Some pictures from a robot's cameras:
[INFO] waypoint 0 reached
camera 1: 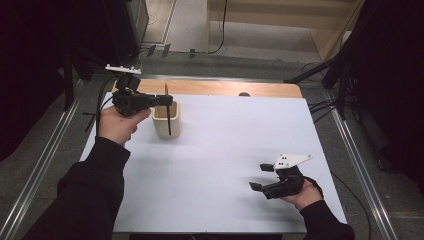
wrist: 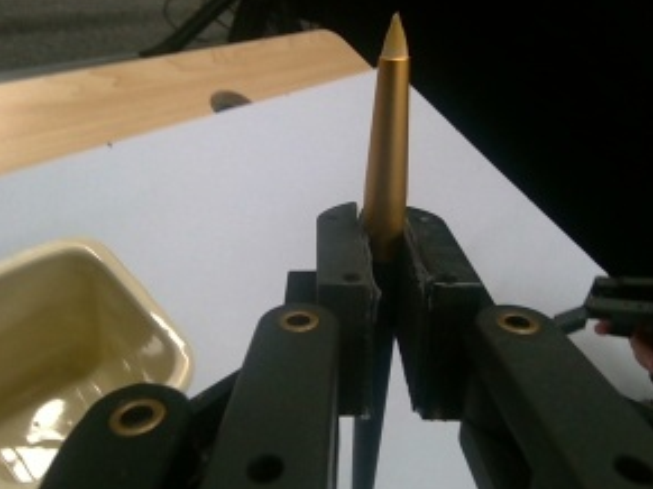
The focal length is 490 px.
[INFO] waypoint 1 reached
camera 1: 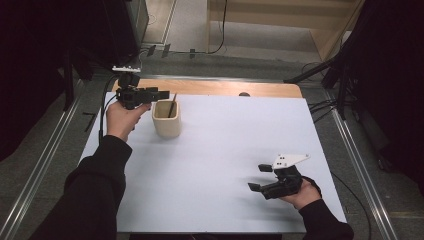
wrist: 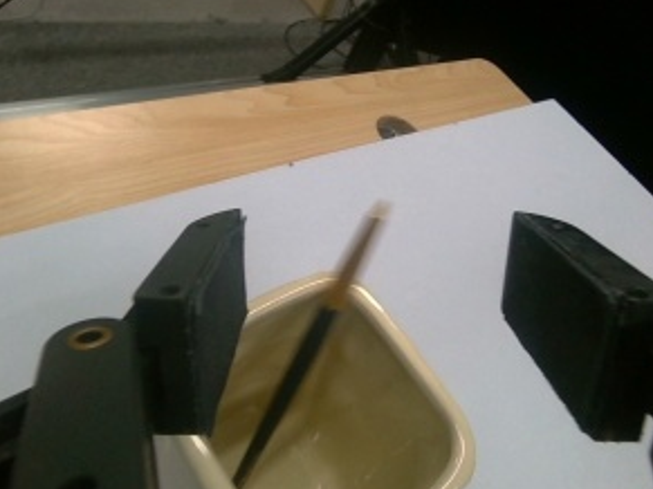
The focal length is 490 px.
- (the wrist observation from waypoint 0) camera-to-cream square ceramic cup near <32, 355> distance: 239 mm
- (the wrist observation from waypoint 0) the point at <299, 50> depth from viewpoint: 602 mm
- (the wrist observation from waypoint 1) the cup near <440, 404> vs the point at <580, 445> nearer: The cup near <440, 404>
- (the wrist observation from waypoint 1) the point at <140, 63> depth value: 1435 mm
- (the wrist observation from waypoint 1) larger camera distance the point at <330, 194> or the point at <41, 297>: The point at <330, 194>
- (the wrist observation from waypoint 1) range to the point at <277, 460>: 233 mm
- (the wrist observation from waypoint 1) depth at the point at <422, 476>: 163 mm
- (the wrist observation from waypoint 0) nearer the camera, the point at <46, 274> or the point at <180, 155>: The point at <46, 274>
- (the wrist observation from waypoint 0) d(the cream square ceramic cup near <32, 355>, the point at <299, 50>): 481 mm
